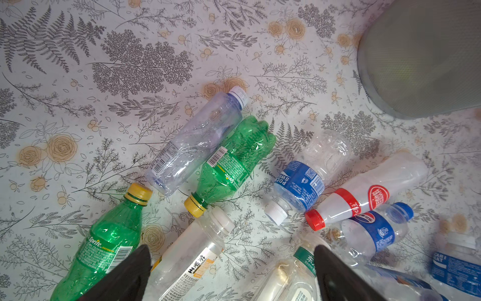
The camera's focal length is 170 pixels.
fingertip-to-blue cap seen at x=403, y=207 lateral offset - Right: 303 millimetres
required TCP move to reach the white cap seen at x=236, y=91 - Right: 7 millimetres / up: 58 millimetres / forward: 211 millimetres
end effector approach offset of the green Sprite bottle seen at x=229, y=166 - 136 millimetres
sideways offset of the red cap seen at x=314, y=220 from fingertips - Right: 137 millimetres
viewer distance to the blue cap seen at x=403, y=207 - 296 millimetres
lateral move to align with the green Sprite bottle seen at x=229, y=166 - Left: 3 millimetres
the red cap seen at x=314, y=220 offset from the jaw tips along pointing direction - 144 millimetres
